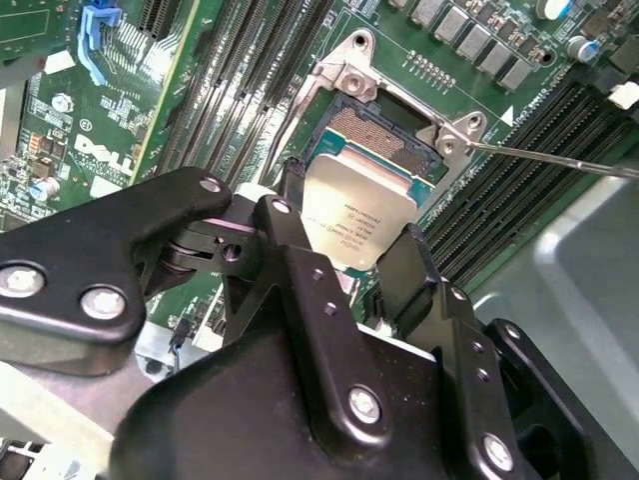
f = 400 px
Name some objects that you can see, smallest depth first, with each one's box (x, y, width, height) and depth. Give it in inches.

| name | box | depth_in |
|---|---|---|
| blue plastic clip | [78, 5, 44, 81] | 5.3 |
| green motherboard | [0, 0, 639, 332] | 6.2 |

